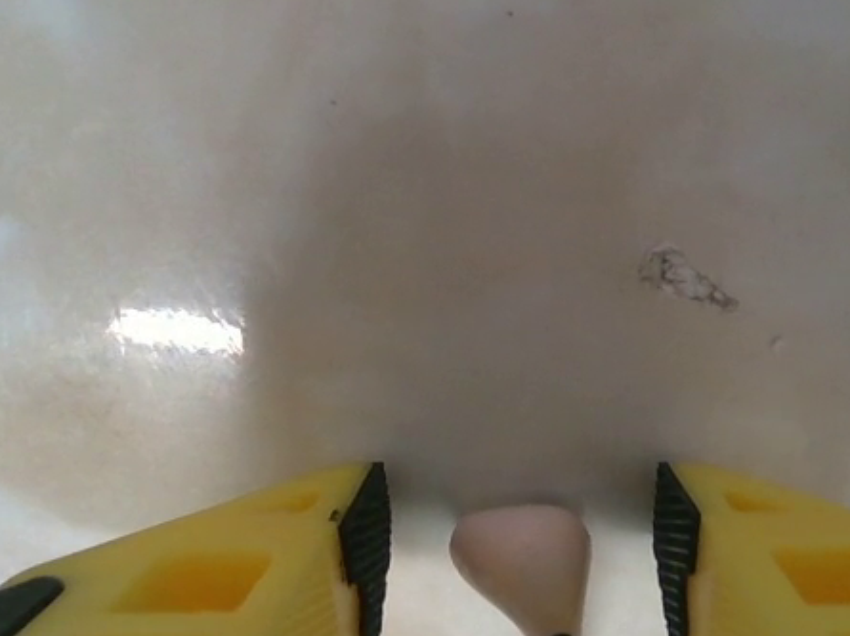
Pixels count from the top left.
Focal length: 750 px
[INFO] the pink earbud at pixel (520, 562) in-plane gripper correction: Left: 1 mm; down: 3 mm
